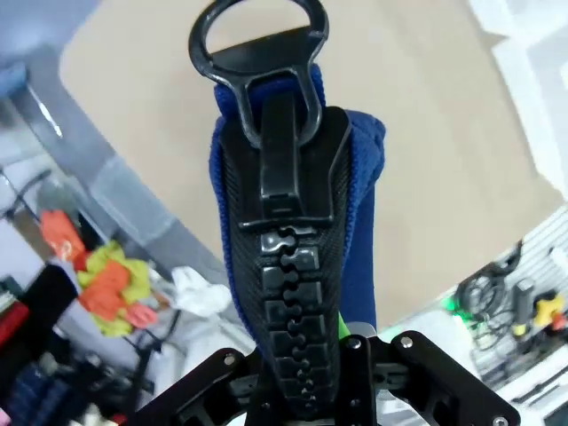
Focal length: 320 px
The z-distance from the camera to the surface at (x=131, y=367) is 195 cm.
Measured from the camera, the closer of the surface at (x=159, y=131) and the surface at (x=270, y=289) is the surface at (x=270, y=289).
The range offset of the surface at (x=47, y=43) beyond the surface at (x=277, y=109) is 95 cm.
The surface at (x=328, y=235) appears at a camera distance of 7 cm.
